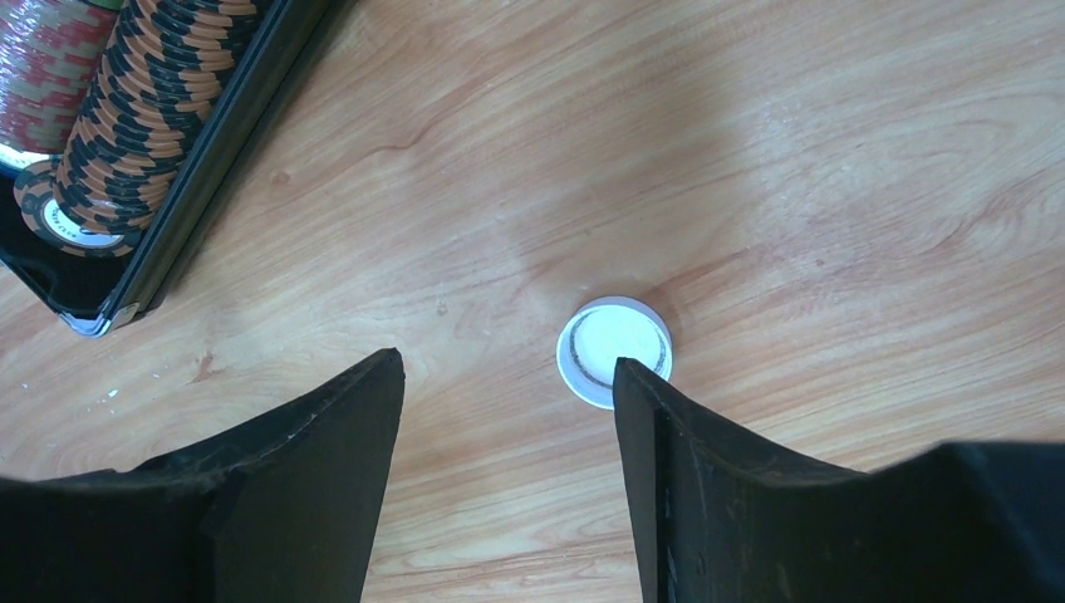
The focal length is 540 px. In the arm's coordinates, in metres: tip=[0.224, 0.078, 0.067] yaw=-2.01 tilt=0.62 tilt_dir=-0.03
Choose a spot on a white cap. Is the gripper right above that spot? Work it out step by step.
White cap: at (616, 329)
Where the gripper would land: (554, 302)
Offset right in the image ≈ 0.023 m
Offset up in the image ≈ -0.008 m
Image right, in the arm's axes = (cos(yaw), sin(yaw)) = (cos(-2.01), sin(-2.01)) = (-0.425, -0.905)
Image up, in the arm's axes = (-sin(yaw), cos(yaw)) = (0.905, -0.425)
Move = offset right * image right + offset up * image up = 0.023 * (-0.425, -0.905) + (-0.008) * (0.905, -0.425) = (-0.017, -0.017) m
Goal = tip + move = (0.224, 0.078) + (-0.017, -0.017) = (0.207, 0.061) m
Distance to move = sqrt((-0.017)^2 + (-0.017)^2) = 0.024 m
Lined up (within 0.02 m)? 0.024 >= 0.02, so no
